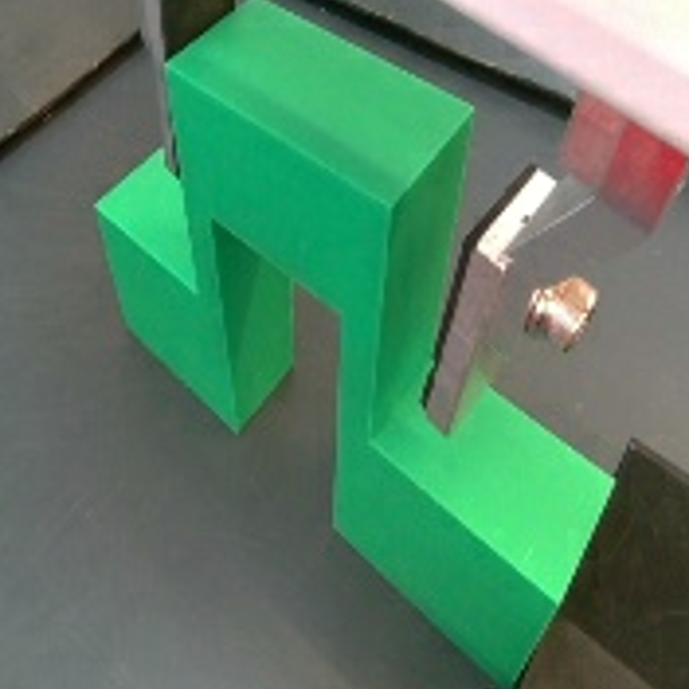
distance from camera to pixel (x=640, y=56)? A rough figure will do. In this image, the depth of pixel (x=640, y=56) is roughly 3 inches.
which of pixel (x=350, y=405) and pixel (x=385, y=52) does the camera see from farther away Comparing pixel (x=350, y=405) with pixel (x=385, y=52), the object at greater depth is pixel (x=385, y=52).
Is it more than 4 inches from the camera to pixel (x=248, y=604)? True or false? True
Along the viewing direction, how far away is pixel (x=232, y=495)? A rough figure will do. Measured from the camera, pixel (x=232, y=495) is 8 inches away.
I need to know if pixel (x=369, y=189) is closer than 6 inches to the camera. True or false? True
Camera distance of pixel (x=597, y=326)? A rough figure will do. Pixel (x=597, y=326) is at a depth of 9 inches.
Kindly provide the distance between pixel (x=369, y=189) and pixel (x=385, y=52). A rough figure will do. The 3D distance between pixel (x=369, y=189) and pixel (x=385, y=52) comes to 9 inches.
